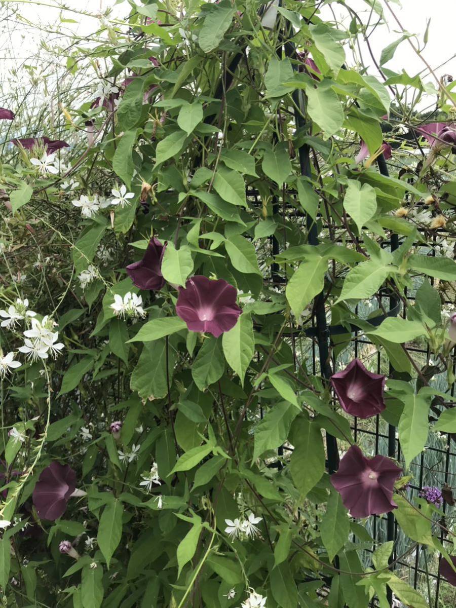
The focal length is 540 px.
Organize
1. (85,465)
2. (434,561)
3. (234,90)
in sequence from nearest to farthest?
(234,90) < (85,465) < (434,561)

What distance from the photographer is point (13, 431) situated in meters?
1.07

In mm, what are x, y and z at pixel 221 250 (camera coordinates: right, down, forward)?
(-10, -87, 876)

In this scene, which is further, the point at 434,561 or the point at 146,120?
the point at 434,561

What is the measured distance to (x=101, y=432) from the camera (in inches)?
44.8

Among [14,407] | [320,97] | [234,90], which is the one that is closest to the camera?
[320,97]

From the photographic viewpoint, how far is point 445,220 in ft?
3.40

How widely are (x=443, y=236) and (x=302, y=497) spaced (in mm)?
611

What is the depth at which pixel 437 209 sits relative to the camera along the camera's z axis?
41.7 inches

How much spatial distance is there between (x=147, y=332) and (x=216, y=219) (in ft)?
0.81

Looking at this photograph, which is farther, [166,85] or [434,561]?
[434,561]

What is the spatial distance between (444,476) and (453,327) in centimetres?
158

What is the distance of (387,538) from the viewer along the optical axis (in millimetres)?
1064

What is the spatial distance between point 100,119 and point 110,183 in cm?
14

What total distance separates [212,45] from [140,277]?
0.35 m

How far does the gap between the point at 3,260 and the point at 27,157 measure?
0.29 m

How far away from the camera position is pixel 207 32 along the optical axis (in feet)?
2.56

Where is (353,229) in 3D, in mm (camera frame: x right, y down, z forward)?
(212, -125, 917)

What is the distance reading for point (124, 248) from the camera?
3.51 feet

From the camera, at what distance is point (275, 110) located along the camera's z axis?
86 centimetres

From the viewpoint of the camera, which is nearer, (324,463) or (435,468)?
(324,463)

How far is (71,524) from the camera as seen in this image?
105cm

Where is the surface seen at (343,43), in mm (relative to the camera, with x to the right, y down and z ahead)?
(192, -433, 903)
